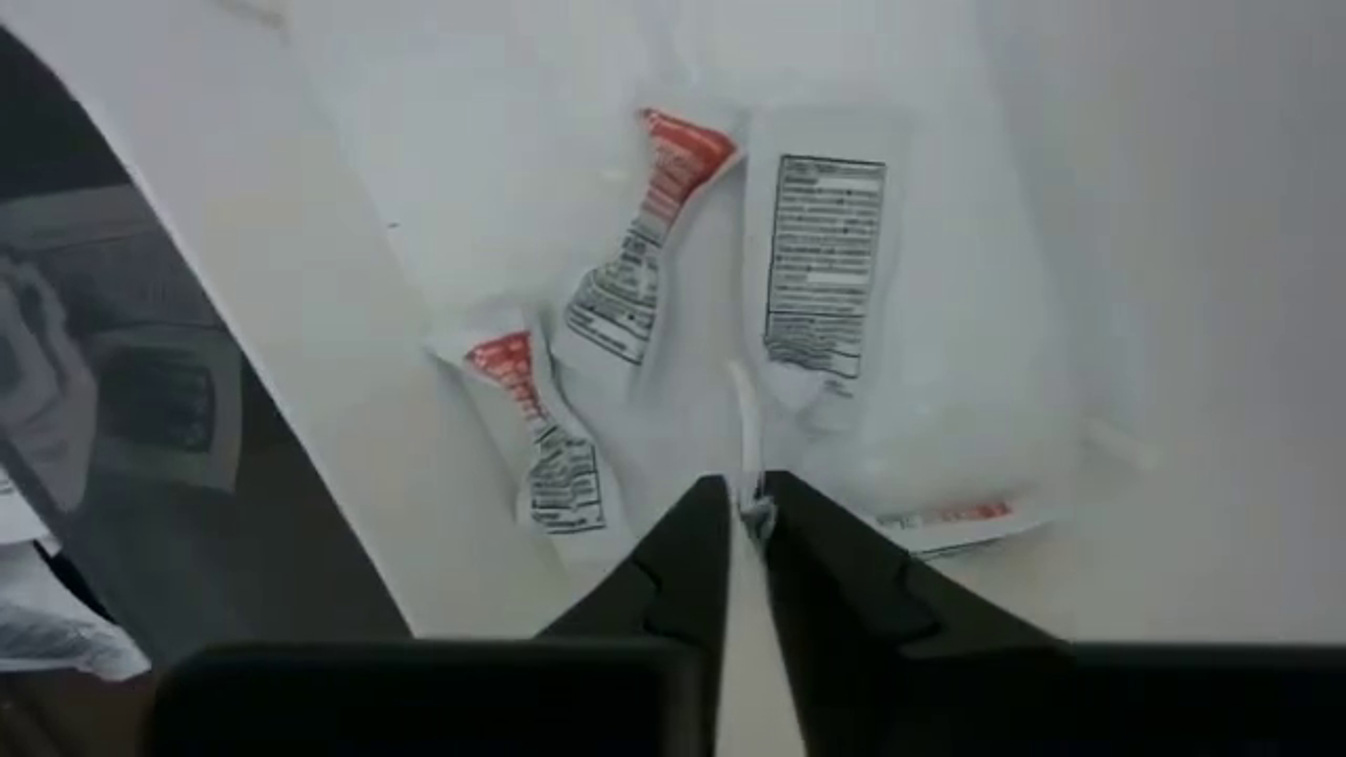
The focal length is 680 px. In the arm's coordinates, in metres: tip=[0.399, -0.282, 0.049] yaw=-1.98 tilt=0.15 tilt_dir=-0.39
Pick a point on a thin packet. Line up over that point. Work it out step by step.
Thin packet: at (745, 430)
Going straight down, the gripper lands at: (723, 430)
Error right in the picture ≈ 0.004 m
Error up in the picture ≈ 0.000 m
Picture right, in the arm's axes = (cos(yaw), sin(yaw)) = (cos(-1.98), sin(-1.98)) = (-0.398, -0.917)
Picture up, in the arm's axes = (-sin(yaw), cos(yaw)) = (0.917, -0.398)
Move = error right × picture right + error up × picture up = 0.004 × (-0.398, -0.917) + 0.000 × (0.917, -0.398) = (-0.002, -0.004) m
New position = tip + move = (0.399, -0.282) + (-0.002, -0.004) = (0.397, -0.286) m
Distance to move = √((-0.002)² + (-0.004)²) = 0.004 m
Lined up before moving (within 0.02 m)? 0.004 < 0.02, so yes
